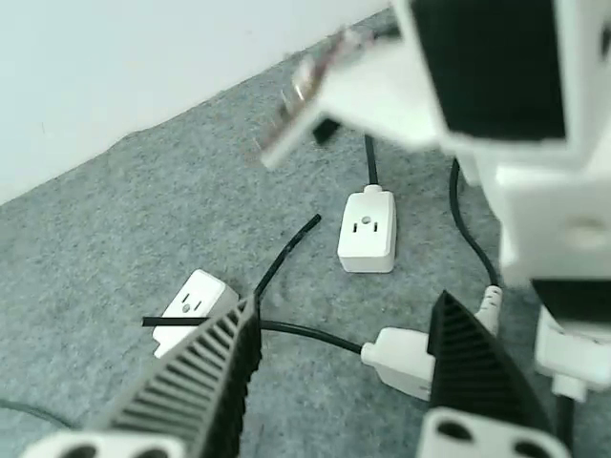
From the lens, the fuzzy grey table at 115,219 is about 14.7 inches away.
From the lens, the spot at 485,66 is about 2.9 inches away.
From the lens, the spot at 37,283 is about 14.0 inches away.
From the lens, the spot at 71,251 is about 14.5 inches away.
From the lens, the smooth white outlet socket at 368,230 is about 9.7 inches away.
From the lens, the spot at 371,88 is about 4.7 inches away.
